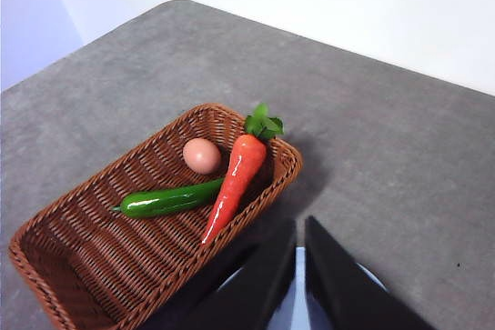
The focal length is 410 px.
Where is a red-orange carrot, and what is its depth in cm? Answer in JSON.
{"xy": [249, 150], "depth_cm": 48.6}
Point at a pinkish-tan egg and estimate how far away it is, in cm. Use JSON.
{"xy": [201, 154], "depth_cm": 52.8}
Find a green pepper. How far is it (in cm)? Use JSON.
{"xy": [144, 204], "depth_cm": 47.9}
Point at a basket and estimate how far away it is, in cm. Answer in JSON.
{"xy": [100, 268], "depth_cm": 46.0}
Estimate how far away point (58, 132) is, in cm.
65.8
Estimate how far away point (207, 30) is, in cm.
85.6
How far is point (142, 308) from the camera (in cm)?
36.9
